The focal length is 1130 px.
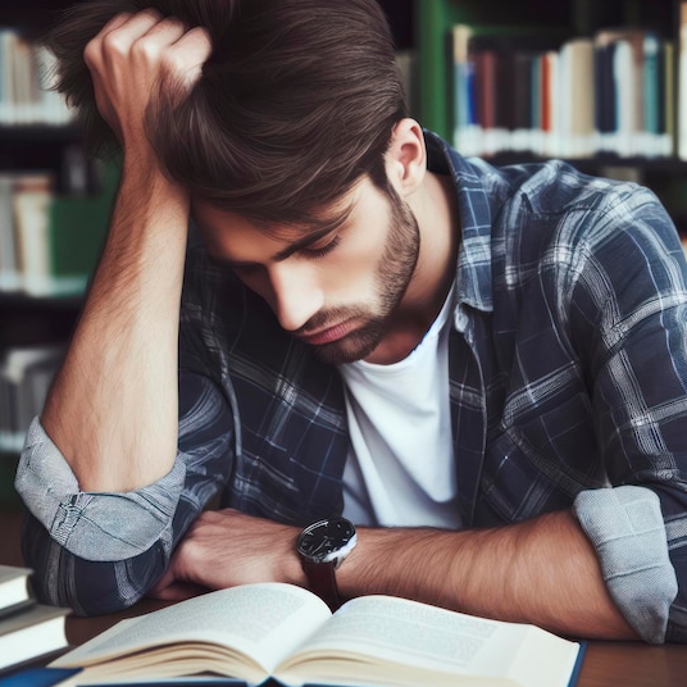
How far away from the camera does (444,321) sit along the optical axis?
136cm

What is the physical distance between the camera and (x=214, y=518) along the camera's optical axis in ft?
4.04

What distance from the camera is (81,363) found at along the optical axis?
1229mm

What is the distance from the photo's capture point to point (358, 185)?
1.22 m

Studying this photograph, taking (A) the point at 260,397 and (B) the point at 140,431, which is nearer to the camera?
(B) the point at 140,431

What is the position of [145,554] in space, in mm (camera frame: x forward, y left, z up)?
(1139, 199, -212)

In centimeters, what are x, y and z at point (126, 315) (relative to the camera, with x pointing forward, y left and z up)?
(124, 24, 3)

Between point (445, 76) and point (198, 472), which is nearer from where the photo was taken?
point (198, 472)

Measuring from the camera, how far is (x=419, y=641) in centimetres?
84

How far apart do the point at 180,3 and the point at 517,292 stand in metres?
0.49

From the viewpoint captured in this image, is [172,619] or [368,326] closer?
[172,619]

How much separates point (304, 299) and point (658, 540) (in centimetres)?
45

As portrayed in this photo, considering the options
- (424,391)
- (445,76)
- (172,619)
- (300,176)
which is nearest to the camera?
(172,619)

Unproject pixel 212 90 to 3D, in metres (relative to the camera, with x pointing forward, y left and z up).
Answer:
(1.15, 0.13, 0.26)

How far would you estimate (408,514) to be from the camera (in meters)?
1.41

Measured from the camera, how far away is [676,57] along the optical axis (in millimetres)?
2267

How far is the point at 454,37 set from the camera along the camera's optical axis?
97.1 inches

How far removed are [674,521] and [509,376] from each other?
33cm

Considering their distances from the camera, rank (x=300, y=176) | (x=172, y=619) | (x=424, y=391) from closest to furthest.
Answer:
(x=172, y=619)
(x=300, y=176)
(x=424, y=391)

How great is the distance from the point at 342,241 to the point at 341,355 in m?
0.14

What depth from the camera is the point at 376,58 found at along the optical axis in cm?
123

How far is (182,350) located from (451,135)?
49.9 inches

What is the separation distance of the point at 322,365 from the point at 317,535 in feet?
1.11
